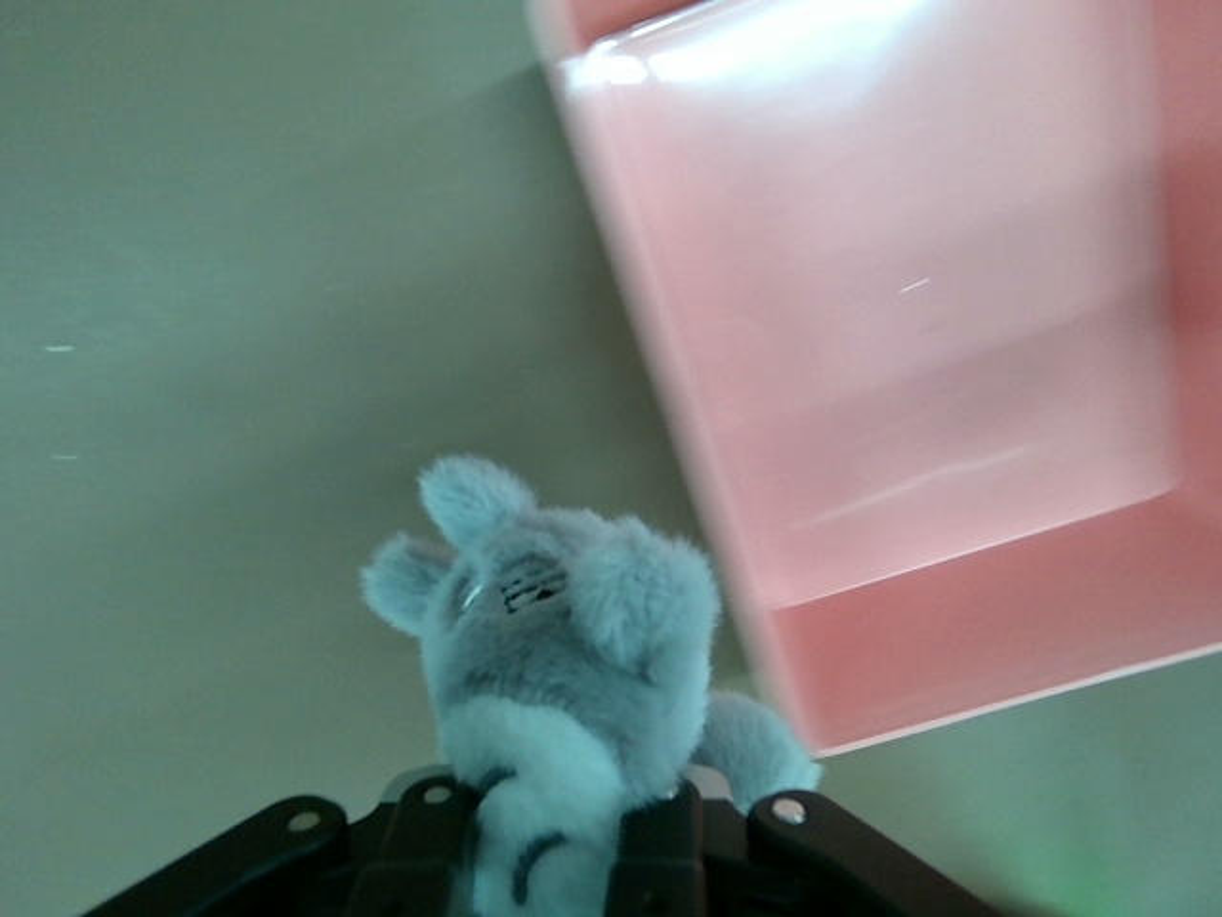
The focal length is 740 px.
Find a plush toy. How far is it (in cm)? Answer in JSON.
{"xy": [562, 625], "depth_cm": 13.0}
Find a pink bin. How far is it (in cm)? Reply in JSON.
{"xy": [913, 230], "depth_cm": 33.3}
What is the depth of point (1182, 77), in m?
0.293
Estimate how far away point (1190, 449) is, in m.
0.361
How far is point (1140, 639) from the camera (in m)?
0.318
